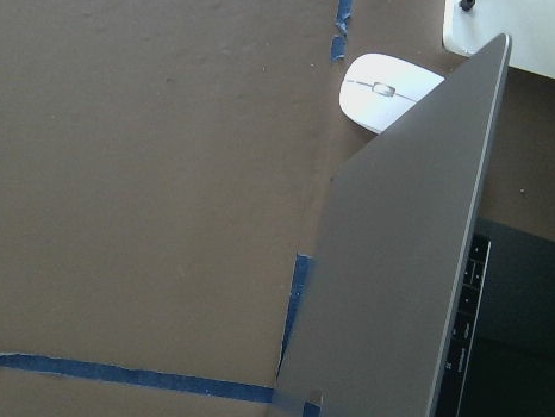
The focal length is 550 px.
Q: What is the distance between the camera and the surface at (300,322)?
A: The camera sees the surface at (300,322) at a depth of 33.8 centimeters.
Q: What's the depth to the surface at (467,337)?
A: Along the camera's viewing axis, the surface at (467,337) is 36.4 centimeters out.
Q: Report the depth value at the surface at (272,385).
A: The picture puts the surface at (272,385) at a depth of 35.2 centimeters.
